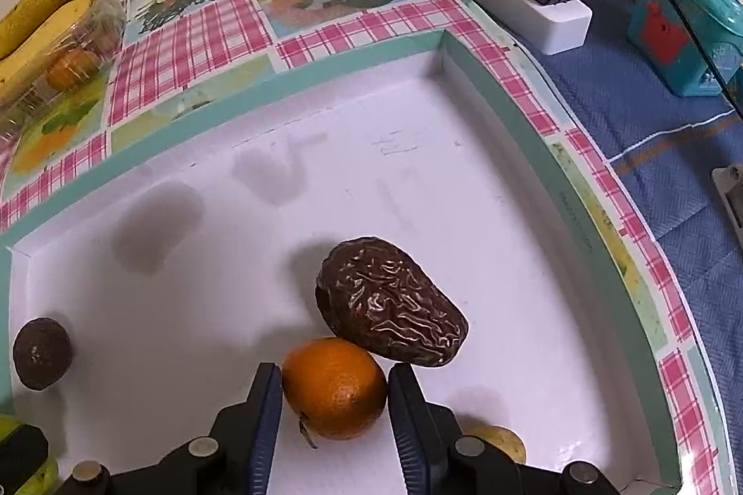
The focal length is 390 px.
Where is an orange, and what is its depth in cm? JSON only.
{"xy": [334, 383], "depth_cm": 11.2}
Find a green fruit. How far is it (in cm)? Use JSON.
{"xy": [45, 478], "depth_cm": 12.3}
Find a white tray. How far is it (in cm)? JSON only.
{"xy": [175, 275], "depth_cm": 17.2}
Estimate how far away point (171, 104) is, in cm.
20.8
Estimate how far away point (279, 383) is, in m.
0.109
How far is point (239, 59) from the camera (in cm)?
20.9
